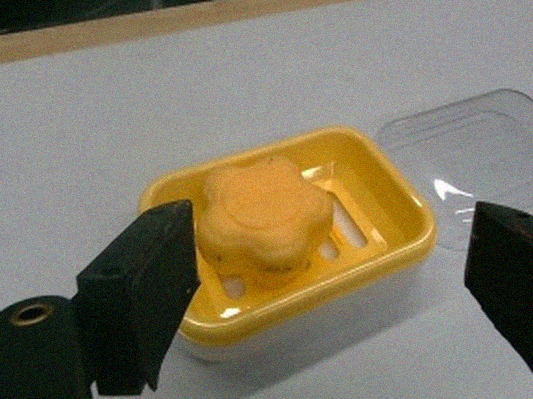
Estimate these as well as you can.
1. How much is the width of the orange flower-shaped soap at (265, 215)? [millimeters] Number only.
58
